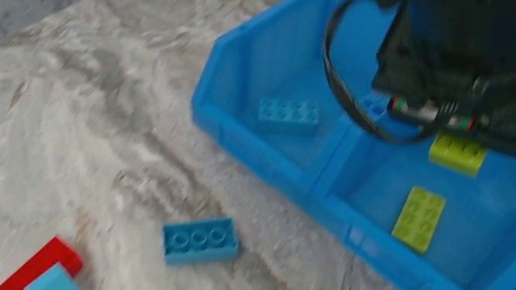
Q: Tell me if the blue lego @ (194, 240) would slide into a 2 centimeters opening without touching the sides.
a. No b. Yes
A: a
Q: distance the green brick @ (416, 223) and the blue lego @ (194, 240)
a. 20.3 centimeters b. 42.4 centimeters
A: a
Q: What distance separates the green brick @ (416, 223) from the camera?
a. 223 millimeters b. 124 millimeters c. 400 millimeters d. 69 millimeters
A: c
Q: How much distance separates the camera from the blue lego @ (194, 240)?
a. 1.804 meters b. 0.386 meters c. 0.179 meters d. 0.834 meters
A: b
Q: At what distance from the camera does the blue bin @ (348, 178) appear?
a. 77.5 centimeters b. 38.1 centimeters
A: b
